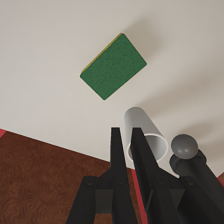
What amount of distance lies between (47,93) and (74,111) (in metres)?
0.07

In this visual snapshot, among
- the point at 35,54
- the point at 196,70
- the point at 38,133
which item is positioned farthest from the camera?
the point at 38,133

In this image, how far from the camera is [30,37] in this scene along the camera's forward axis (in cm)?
26.0

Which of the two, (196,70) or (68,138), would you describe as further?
(68,138)

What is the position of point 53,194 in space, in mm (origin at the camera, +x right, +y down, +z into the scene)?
(-242, 344, 632)

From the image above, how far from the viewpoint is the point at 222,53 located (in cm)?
29.6

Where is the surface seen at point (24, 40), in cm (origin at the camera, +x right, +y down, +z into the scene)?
(-15.2, -12.3, 26.2)

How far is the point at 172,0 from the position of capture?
250mm

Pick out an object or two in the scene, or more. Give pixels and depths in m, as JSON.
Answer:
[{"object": "cup", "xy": [148, 128], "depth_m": 0.254}, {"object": "sponge", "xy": [113, 67], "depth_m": 0.262}, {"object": "ball", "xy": [184, 146], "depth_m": 0.341}]

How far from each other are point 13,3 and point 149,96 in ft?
0.94

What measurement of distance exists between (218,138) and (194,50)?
24.0cm

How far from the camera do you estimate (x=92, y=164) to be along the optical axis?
0.86 m

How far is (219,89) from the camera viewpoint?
1.089ft

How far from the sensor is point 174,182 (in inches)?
3.19

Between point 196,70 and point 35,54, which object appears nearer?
point 35,54

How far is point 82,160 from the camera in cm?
85.3

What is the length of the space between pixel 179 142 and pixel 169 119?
53 mm

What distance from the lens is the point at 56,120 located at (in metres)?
0.34
